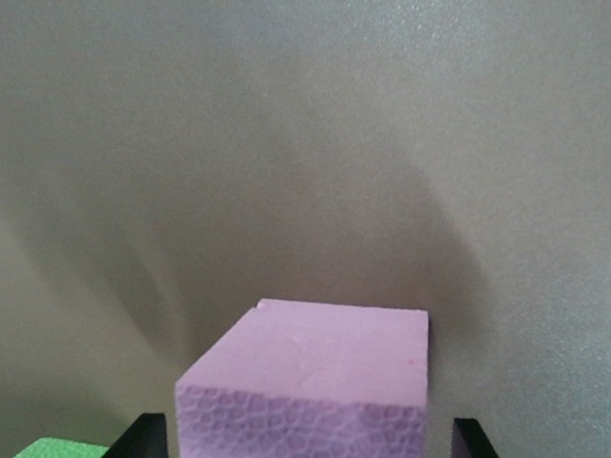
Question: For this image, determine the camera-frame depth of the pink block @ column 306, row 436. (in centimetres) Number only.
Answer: 11.0

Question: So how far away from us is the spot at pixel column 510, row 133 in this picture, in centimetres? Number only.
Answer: 15.0

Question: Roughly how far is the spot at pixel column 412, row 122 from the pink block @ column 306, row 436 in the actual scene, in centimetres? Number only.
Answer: 10.0

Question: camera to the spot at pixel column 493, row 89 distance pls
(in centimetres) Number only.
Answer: 14.9

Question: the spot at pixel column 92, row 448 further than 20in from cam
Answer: Nope.

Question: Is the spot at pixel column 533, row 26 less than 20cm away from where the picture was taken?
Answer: Yep.

